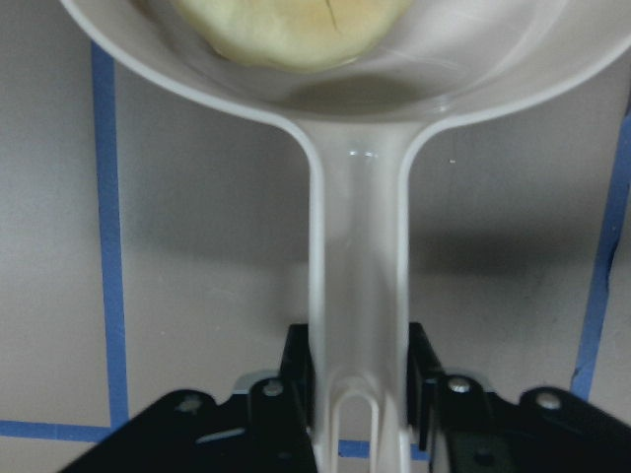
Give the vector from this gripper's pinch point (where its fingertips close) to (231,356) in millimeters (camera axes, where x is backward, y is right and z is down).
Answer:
(-71, -58, 22)

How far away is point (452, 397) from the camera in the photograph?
0.344ft

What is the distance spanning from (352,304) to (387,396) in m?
0.03

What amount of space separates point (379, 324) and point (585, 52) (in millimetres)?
116

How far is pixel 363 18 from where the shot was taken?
181 mm

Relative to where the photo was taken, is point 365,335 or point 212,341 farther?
point 212,341

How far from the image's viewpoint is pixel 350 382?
0.485 ft

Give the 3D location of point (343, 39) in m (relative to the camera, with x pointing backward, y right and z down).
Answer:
(-0.182, 0.008, -0.077)

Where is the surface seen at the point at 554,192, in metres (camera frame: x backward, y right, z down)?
(-0.213, 0.106, -0.020)

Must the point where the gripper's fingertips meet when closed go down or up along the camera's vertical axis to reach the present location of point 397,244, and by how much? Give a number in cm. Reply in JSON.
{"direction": "up", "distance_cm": 3.6}

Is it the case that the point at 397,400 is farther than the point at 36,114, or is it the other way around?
the point at 36,114

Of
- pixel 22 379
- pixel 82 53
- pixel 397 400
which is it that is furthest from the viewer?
pixel 22 379

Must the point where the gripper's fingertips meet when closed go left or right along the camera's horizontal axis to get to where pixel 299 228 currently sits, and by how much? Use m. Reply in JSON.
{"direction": "left", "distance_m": 0.023}

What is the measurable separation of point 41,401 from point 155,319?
77mm

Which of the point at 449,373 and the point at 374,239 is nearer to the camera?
the point at 449,373

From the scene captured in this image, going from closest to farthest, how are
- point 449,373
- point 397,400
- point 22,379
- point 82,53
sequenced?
point 449,373 → point 397,400 → point 82,53 → point 22,379

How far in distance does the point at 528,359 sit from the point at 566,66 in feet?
0.46

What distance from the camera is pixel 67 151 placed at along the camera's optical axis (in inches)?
8.27

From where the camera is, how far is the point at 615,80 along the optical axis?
202 mm

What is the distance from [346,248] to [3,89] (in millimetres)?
174

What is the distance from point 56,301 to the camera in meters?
0.23

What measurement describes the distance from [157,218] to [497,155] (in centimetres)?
15.9

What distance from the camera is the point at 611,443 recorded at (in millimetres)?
87

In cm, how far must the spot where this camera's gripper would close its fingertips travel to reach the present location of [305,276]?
6.8

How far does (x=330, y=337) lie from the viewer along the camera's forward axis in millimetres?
146

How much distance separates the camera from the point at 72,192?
0.702 ft

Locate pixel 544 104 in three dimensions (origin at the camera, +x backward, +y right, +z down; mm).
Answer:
(-206, 99, -58)
